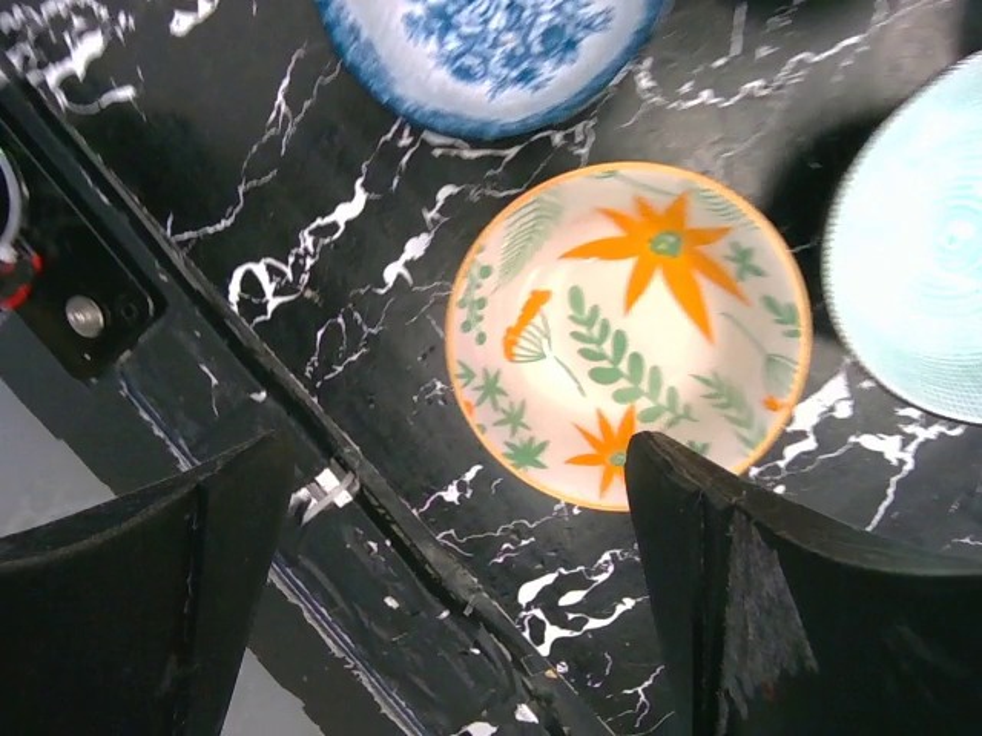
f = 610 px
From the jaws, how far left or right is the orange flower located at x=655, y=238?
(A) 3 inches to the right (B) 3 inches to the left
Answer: (A)
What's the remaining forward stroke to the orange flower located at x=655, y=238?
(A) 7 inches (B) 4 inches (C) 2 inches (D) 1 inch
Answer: (B)
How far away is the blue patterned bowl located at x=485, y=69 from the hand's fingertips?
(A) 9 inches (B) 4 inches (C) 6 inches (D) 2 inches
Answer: (C)
